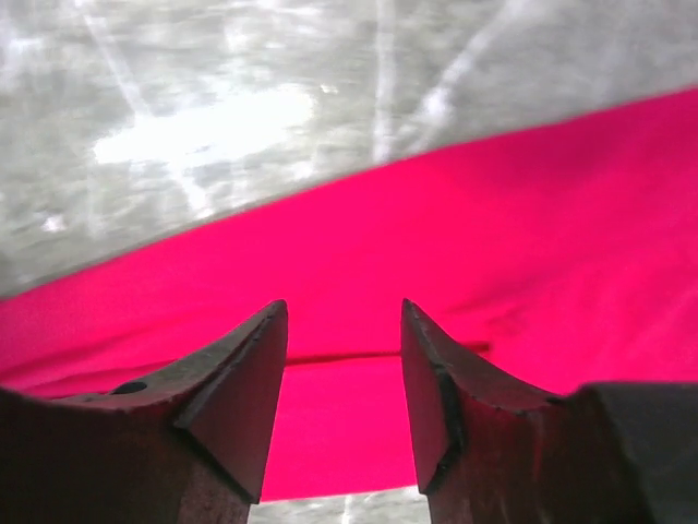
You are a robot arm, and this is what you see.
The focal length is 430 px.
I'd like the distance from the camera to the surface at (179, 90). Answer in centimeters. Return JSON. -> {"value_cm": 22.2}
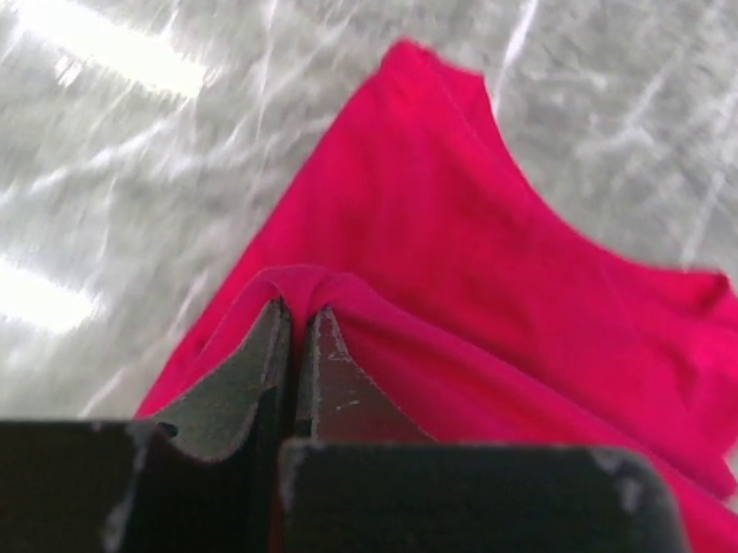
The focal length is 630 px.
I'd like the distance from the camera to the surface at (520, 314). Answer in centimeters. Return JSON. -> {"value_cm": 25.9}
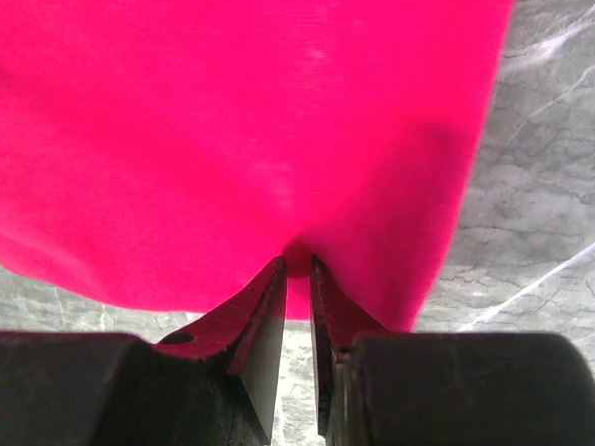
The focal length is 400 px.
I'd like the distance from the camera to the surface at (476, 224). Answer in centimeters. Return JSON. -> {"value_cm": 13.7}
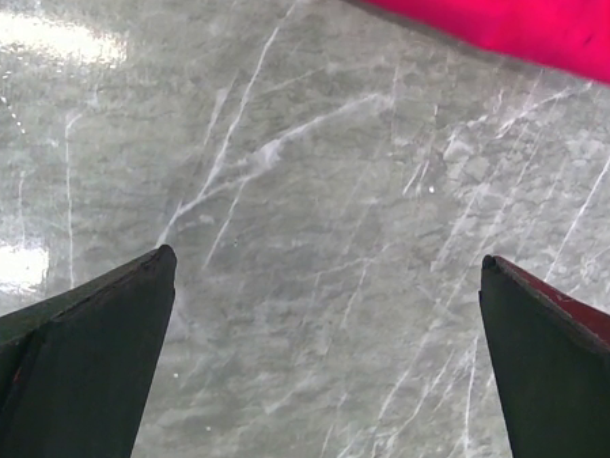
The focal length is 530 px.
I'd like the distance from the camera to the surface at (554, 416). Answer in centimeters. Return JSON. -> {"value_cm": 9.5}
